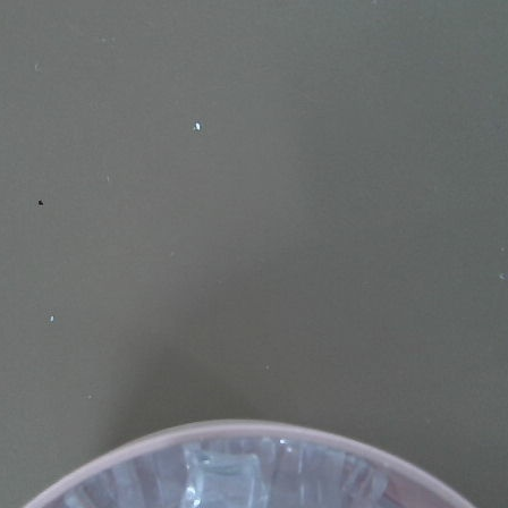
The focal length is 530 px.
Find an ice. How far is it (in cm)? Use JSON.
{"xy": [226, 496], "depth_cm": 18.0}
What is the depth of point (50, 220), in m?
0.246
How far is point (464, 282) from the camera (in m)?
0.250
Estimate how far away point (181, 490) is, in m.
0.180
